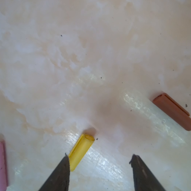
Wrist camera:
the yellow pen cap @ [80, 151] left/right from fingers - left by 1.9 centimeters
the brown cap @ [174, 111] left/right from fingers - right by 7.1 centimeters
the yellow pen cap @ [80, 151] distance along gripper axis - 2.7 centimeters
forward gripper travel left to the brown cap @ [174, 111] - 3.3 centimeters
